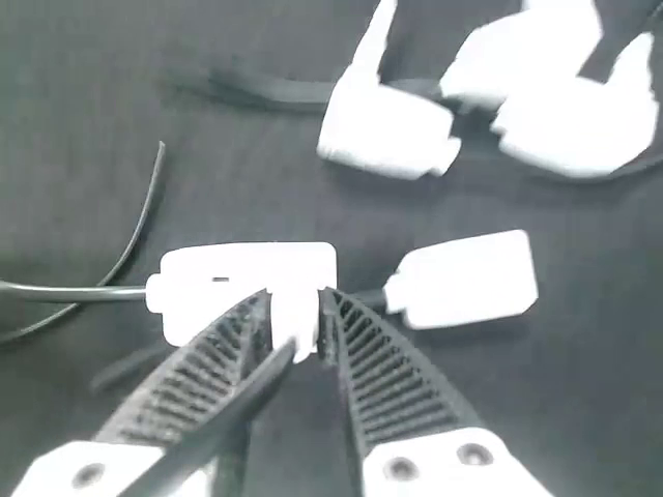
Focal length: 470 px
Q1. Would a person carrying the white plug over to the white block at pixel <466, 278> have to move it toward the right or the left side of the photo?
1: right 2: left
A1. 1

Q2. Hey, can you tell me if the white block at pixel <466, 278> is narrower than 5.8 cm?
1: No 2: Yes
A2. 2

